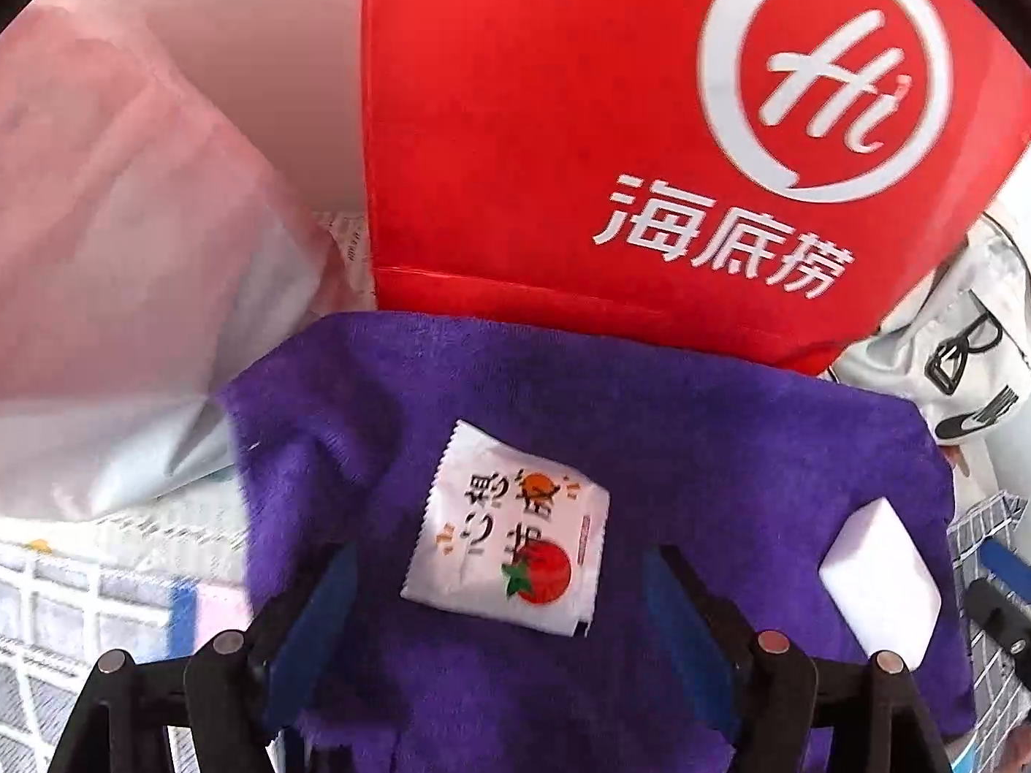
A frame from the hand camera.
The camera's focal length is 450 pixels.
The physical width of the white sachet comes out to 62 mm.
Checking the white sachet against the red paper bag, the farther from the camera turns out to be the white sachet.
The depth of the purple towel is 134 mm.
